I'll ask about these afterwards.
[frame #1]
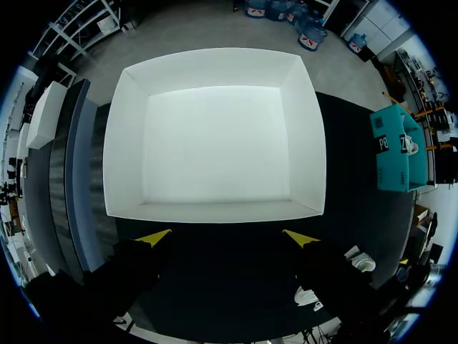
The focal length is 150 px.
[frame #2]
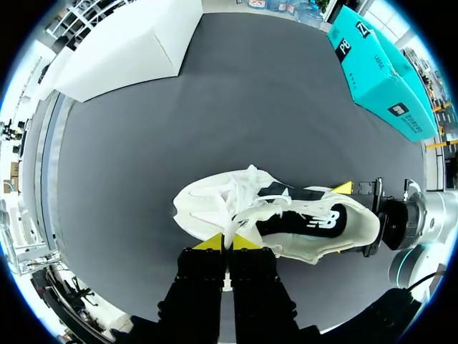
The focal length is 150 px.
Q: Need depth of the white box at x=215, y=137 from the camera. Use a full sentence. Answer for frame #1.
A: The picture puts the white box at x=215, y=137 at a depth of 345 mm.
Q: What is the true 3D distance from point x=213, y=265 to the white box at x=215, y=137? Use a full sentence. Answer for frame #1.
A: A straight line from point x=213, y=265 to the white box at x=215, y=137 would be 325 mm long.
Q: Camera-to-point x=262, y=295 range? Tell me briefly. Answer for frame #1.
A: The z-distance from the camera to point x=262, y=295 is 346 mm.
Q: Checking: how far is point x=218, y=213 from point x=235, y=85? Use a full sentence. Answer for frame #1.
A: A straight line from point x=218, y=213 to point x=235, y=85 would be 315 mm long.
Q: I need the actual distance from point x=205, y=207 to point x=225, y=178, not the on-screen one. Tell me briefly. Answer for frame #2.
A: distance from point x=205, y=207 to point x=225, y=178 is roughly 39 mm
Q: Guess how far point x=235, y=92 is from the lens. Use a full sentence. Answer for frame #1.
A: The estimated depth of point x=235, y=92 from the camera is 345 mm.
